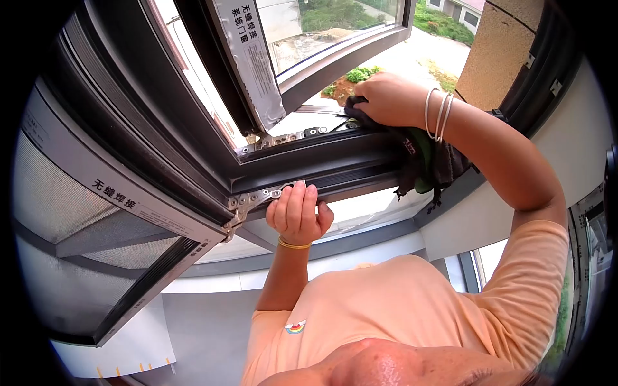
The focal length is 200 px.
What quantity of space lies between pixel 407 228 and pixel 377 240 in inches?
7.71

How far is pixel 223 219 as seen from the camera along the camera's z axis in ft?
0.81

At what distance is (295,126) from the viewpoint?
57.4 centimetres

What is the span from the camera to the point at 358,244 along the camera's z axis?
1022 millimetres

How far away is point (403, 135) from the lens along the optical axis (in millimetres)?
235

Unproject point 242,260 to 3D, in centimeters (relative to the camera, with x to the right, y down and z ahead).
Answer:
(-41.3, 36.8, 99.8)

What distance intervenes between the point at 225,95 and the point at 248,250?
887 mm

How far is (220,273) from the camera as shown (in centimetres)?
100.7

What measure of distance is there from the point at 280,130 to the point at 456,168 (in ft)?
1.53

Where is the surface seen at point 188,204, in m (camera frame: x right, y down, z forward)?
(-0.140, 0.011, 0.183)

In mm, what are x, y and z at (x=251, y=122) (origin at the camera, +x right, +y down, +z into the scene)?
(-101, -111, 277)

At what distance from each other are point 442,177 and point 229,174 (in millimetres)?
325

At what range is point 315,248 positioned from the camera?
3.334ft

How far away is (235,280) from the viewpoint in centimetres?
101.0

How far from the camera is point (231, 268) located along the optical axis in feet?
3.31

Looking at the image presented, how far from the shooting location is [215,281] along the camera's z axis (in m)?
0.98

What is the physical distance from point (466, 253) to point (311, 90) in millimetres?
1212
